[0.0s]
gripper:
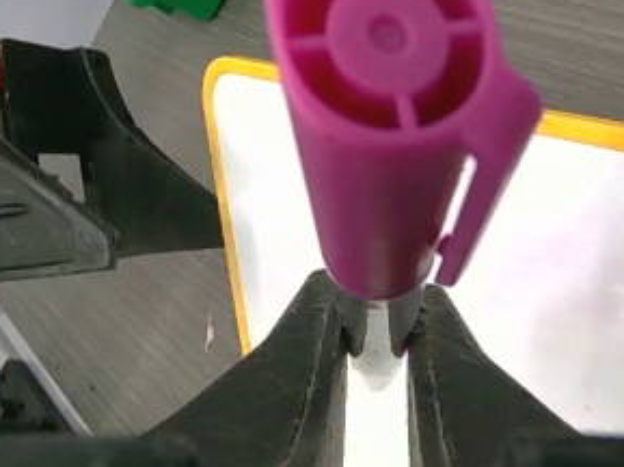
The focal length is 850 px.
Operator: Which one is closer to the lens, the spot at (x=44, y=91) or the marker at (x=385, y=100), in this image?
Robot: the marker at (x=385, y=100)
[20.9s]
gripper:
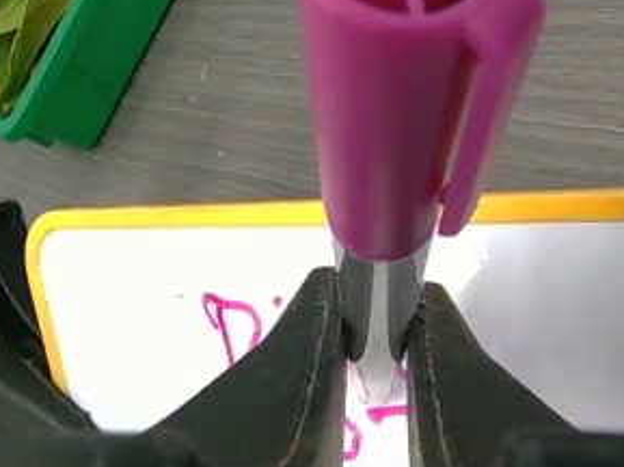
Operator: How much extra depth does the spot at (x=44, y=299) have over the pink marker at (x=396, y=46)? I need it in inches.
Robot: ~8.8 inches
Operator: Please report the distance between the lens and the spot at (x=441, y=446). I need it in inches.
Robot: ~3.0 inches
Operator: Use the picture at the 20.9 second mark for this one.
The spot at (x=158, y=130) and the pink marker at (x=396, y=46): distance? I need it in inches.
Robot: ~19.2 inches
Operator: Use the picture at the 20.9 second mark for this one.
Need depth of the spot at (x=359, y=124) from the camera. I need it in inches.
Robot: ~2.4 inches
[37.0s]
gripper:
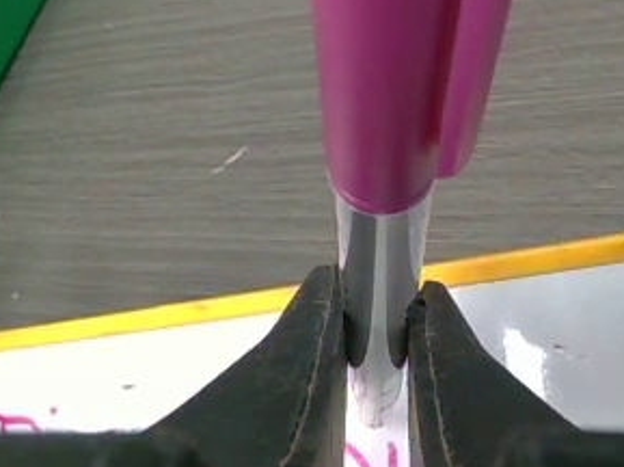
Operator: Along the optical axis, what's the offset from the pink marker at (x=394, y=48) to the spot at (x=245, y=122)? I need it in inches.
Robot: ~15.7 inches
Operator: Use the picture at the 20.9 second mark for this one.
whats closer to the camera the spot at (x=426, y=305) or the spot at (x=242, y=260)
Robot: the spot at (x=426, y=305)
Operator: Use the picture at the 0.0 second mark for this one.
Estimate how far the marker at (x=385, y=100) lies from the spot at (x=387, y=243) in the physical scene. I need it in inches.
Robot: ~0.9 inches
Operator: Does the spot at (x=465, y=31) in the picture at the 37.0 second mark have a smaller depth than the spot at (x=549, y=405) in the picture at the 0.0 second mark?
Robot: yes
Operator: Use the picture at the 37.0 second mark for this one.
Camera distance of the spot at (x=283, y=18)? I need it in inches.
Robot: ~18.7 inches
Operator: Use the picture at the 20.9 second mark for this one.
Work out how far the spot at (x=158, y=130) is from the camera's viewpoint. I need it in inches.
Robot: ~20.8 inches
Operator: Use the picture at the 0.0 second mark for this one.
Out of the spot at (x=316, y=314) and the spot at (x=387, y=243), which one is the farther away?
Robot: the spot at (x=316, y=314)
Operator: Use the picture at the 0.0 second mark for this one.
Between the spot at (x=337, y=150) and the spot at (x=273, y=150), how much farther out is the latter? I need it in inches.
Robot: ~8.6 inches
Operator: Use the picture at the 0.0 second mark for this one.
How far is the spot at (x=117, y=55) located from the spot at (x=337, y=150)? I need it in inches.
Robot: ~25.7 inches
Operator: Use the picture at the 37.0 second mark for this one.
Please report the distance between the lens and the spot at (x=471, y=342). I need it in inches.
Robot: ~4.3 inches
